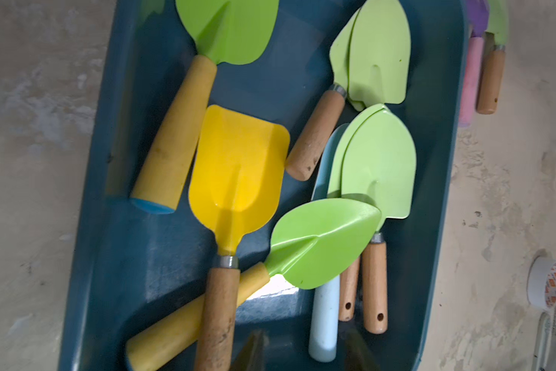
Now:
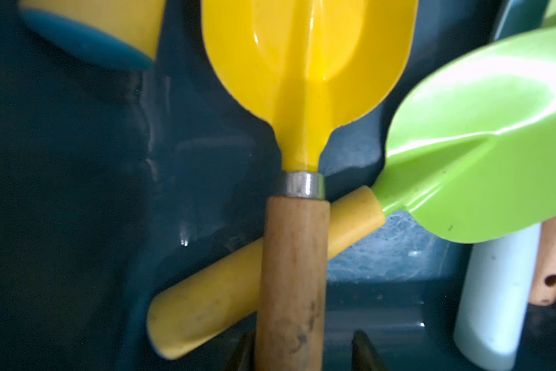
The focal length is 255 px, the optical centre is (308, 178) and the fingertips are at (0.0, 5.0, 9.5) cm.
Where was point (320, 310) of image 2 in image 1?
[233, 323]
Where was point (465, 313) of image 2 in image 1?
[312, 331]
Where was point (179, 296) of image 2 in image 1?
[149, 334]
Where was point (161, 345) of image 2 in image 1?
[136, 369]
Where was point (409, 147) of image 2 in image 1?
[281, 242]
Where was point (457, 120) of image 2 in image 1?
[302, 229]
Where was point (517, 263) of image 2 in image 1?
[331, 297]
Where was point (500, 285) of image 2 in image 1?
[325, 310]
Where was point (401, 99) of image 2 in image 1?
[277, 220]
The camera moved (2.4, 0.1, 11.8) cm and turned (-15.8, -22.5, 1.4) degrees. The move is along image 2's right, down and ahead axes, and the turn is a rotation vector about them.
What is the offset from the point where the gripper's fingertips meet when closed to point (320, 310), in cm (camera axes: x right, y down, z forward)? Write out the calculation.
Match in image 1: (233, 323)
Lens distortion: small, but non-square pixels can throw off triangulation
Depth ≈ 7.9 cm
Right of the camera ≈ 0.4 cm
Down from the camera ≈ 3.9 cm
From the fingertips = (right, down, depth) - fingertips = (0.4, 3.9, 7.9) - (0.0, 5.0, 9.5) = (0.4, -1.1, -1.6) cm
Between the fingers? maybe
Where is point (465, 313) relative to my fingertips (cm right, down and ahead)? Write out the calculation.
Match in image 1: (312, 331)
Lens distortion: small, but non-square pixels can throw off triangulation
Depth ≈ 12.9 cm
Right of the camera ≈ 8.0 cm
Down from the camera ≈ 6.4 cm
From the fingertips = (right, down, depth) - fingertips = (8.0, 6.4, 12.9) - (0.0, 5.0, 9.5) = (8.0, 1.4, 3.4) cm
Between the fingers? no
